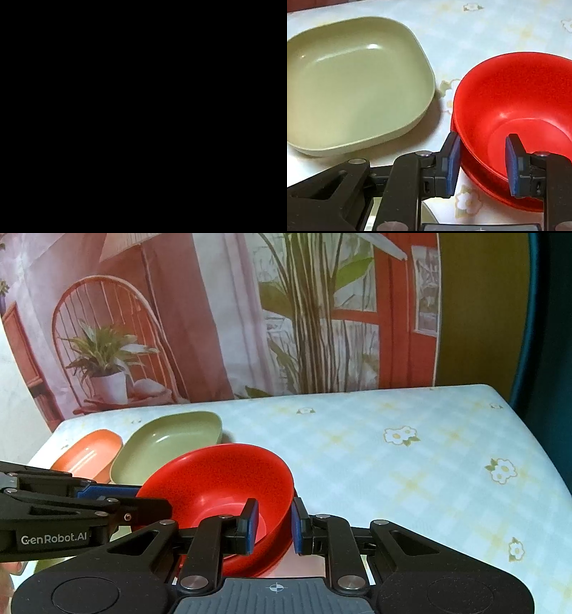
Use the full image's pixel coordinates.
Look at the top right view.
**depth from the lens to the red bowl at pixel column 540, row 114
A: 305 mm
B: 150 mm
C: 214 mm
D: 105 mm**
C: 214 mm

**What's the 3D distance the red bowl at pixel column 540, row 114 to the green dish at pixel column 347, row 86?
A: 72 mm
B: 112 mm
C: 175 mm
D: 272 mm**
C: 175 mm

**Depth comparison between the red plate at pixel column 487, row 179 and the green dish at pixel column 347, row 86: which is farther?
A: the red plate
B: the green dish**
B: the green dish

